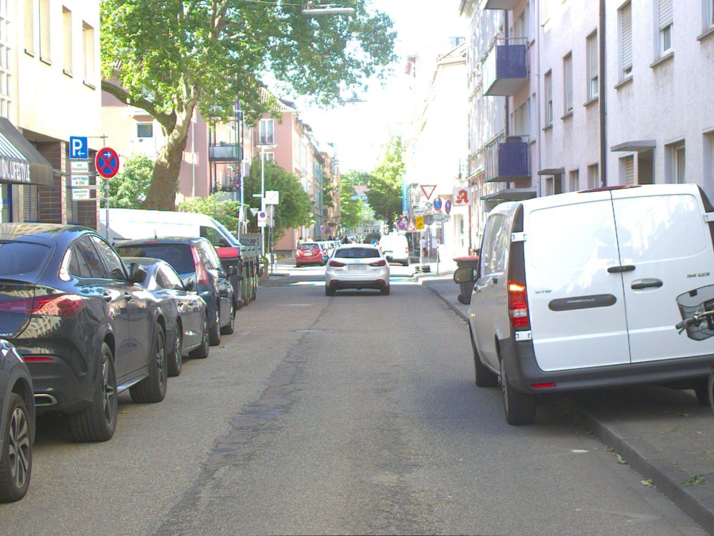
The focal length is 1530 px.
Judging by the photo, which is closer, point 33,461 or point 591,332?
point 33,461

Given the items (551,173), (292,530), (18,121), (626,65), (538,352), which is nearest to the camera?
(292,530)

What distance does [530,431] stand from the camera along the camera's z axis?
12.4 metres

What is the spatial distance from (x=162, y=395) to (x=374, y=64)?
48.2 m

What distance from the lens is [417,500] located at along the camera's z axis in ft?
29.7

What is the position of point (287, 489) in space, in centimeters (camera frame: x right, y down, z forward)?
(-42, 134, 930)

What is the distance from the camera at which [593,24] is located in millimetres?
33789

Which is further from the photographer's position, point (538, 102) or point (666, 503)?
point (538, 102)

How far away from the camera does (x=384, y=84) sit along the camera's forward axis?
219ft

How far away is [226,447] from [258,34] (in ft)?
172

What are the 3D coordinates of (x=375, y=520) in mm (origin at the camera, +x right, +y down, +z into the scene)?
(98, 1375, 8394)

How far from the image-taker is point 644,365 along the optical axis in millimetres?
11909

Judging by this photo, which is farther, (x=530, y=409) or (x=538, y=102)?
(x=538, y=102)

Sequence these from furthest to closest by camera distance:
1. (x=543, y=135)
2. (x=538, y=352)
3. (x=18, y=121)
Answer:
(x=543, y=135), (x=18, y=121), (x=538, y=352)

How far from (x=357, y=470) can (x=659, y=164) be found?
1703 cm

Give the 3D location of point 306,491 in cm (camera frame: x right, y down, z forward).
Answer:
(-31, 134, 925)

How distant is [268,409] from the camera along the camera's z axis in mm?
13810

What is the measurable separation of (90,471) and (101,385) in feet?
3.45

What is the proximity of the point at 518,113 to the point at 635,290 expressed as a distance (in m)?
42.2

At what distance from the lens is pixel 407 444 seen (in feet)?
38.1

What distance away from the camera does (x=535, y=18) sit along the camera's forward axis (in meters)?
47.5

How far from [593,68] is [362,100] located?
31.4m

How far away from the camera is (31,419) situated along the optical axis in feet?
29.8
